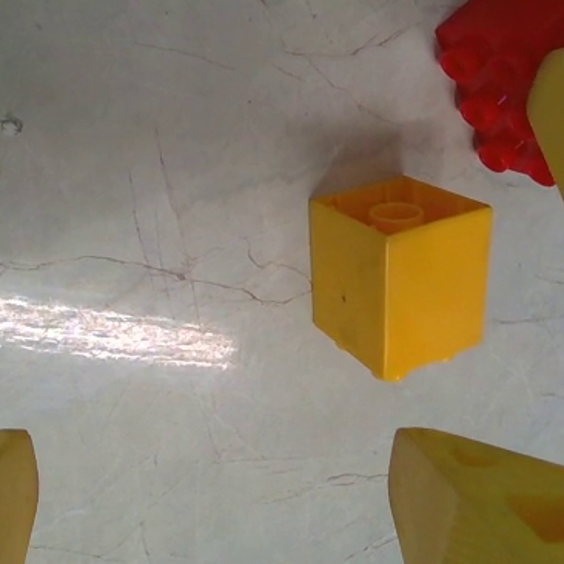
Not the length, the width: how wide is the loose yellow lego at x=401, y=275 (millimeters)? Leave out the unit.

44

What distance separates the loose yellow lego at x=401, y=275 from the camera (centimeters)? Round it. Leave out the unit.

14

